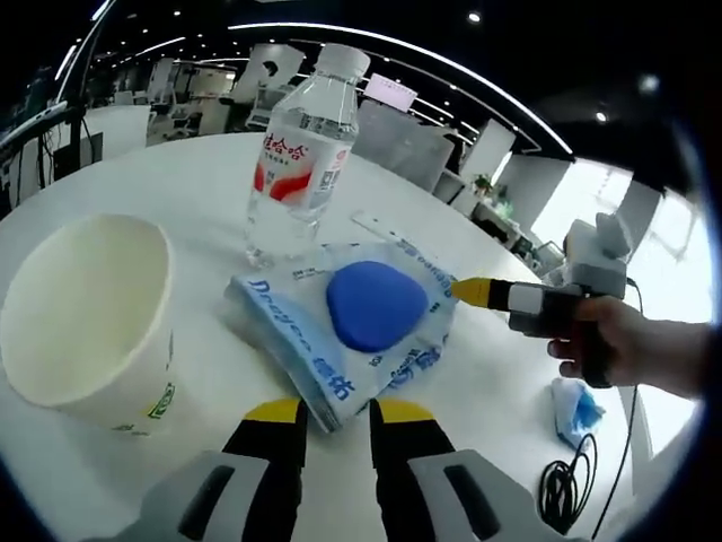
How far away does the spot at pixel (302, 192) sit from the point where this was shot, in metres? I'd estimate 0.162 m.
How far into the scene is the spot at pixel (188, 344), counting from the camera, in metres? Approximately 0.124 m.
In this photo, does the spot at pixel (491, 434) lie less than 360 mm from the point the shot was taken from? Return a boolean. true
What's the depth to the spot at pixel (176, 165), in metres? Maybe 0.279 m.
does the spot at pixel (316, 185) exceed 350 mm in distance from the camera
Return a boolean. false
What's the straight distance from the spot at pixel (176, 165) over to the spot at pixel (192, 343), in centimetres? I get 33.6 cm.
